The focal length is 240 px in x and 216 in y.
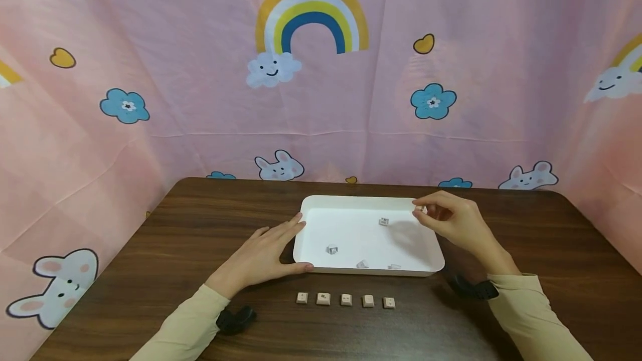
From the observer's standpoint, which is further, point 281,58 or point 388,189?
point 388,189

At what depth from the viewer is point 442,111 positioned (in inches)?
19.03

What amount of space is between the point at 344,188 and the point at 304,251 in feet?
0.74

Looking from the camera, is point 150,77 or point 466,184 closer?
point 150,77

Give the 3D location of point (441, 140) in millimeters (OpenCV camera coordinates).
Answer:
(246, -97, 534)

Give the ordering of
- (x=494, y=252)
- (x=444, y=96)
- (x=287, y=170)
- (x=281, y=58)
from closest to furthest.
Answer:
(x=494, y=252), (x=281, y=58), (x=444, y=96), (x=287, y=170)

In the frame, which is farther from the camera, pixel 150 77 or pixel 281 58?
pixel 150 77

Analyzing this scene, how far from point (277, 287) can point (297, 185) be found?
293 mm

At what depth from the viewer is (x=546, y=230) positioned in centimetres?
52.6

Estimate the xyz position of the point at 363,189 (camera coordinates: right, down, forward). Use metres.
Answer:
(0.084, 0.028, 0.620)

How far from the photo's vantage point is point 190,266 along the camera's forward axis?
0.46 meters

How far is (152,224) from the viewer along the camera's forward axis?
0.54 m

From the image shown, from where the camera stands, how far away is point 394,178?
0.63m

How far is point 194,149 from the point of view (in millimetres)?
591

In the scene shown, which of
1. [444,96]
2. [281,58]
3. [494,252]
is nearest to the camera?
[494,252]

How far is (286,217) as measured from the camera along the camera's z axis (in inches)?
21.56

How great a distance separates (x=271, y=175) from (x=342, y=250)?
0.29 metres

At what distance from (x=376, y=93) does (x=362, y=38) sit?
0.340ft

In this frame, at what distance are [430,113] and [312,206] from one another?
32.6 cm

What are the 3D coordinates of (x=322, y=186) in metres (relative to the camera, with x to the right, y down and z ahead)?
(-0.022, 0.021, 0.636)

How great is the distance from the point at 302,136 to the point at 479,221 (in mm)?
381

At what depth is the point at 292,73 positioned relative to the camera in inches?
17.26

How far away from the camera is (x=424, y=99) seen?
1.556 feet
